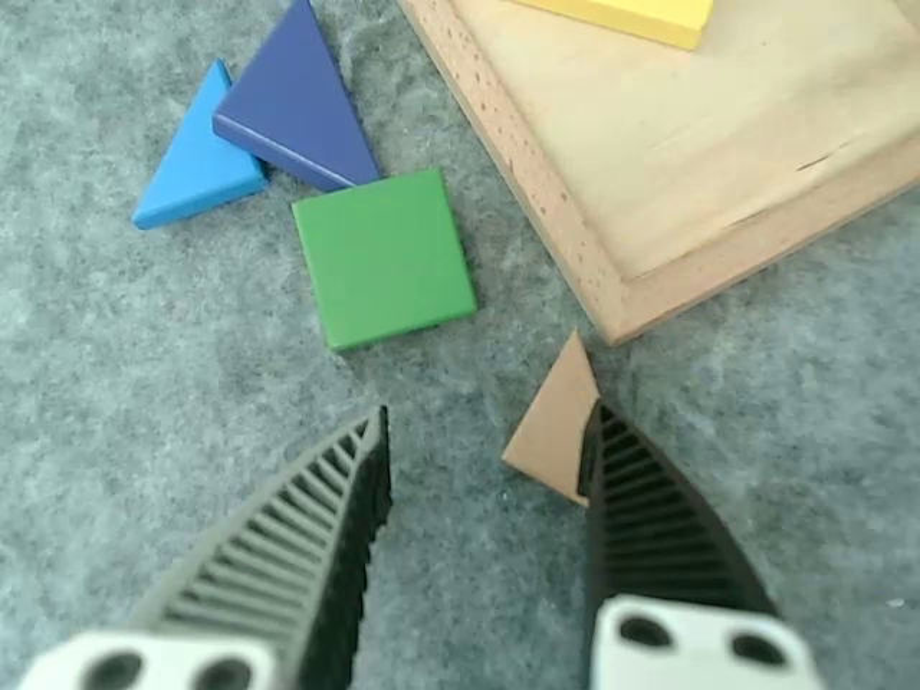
Question: the depth at the green square (centimetres)? Digits only.
Answer: 13.1

Question: I need the width of the green square. [centimetres] Digits only.
Answer: 3.0

Question: I'd like to know the distance between the light blue triangle at x=194, y=160 and the tan triangle at x=554, y=423. [centimetres] Digits only.
Answer: 9.8

Question: Measure how far the dark blue triangle at x=295, y=108 and the green square at x=384, y=258 are from each other. [centimetres] Digits only.
Answer: 4.3

Question: What's the camera depth reading for the tan triangle at x=554, y=423 (centimetres)? Digits only.
Answer: 13.1

